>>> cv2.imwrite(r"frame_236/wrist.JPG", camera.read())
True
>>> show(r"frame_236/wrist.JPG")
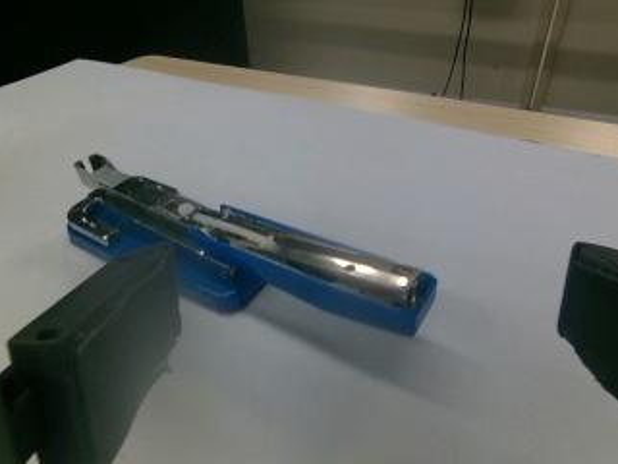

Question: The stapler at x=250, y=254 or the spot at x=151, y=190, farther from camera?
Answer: The spot at x=151, y=190.

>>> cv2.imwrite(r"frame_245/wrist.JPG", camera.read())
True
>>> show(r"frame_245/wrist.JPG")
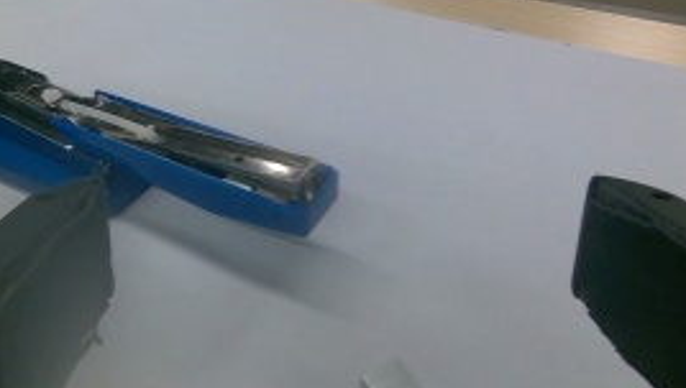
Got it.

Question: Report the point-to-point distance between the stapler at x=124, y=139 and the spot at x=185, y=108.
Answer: 7.3 centimetres.

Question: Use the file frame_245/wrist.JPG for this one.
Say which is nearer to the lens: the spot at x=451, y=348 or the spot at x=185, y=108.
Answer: The spot at x=451, y=348.

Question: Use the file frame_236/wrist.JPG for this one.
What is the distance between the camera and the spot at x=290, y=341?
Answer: 18.3 centimetres.

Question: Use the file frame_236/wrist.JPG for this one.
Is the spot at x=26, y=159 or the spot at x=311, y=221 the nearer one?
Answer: The spot at x=311, y=221.

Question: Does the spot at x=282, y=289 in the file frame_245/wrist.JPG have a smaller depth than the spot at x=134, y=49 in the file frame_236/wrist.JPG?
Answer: Yes.

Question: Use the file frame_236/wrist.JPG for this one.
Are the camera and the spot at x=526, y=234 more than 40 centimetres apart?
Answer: No.

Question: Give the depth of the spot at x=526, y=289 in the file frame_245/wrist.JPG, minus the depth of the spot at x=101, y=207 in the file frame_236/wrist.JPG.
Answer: -4.8 centimetres.

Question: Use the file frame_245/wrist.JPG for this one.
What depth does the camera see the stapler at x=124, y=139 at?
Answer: 19.5 centimetres.

